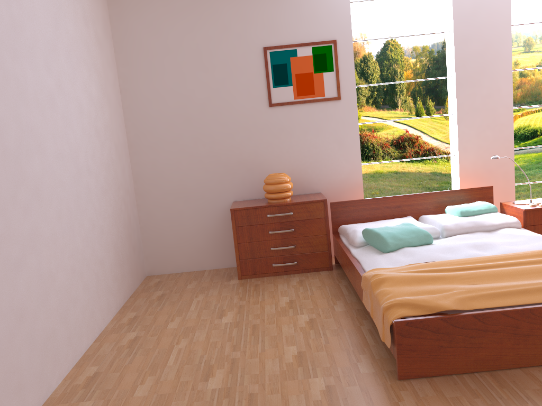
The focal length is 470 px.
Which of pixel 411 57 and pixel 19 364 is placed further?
pixel 411 57

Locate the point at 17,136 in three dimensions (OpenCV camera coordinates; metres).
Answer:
(-1.27, -0.33, 2.35)

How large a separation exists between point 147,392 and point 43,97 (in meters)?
1.73

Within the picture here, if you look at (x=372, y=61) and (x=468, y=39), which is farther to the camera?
(x=372, y=61)

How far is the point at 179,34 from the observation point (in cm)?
410

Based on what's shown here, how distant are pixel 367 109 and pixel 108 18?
11.5 feet

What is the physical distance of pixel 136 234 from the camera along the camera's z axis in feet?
13.9

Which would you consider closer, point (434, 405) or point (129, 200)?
point (434, 405)

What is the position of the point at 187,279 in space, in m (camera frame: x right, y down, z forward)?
(-0.75, 0.68, 4.18)

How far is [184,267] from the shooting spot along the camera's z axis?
14.5 ft

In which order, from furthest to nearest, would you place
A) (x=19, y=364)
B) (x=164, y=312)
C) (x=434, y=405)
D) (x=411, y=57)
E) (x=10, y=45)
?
(x=411, y=57) → (x=164, y=312) → (x=10, y=45) → (x=19, y=364) → (x=434, y=405)

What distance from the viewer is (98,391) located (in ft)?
7.88

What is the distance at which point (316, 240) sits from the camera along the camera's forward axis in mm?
3972

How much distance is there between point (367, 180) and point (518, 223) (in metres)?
2.96

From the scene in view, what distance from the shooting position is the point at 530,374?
2.16 m

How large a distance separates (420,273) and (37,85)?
2406 mm

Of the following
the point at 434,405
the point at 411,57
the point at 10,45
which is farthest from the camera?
the point at 411,57

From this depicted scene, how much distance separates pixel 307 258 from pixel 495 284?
1.78 m

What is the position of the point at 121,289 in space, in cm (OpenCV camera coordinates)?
(-117, 68, 366)

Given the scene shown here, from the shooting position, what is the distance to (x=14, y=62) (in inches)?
94.2

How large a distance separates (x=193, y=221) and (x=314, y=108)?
1.51m

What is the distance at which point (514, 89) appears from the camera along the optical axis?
6.02 metres

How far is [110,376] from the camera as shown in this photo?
2.55 m
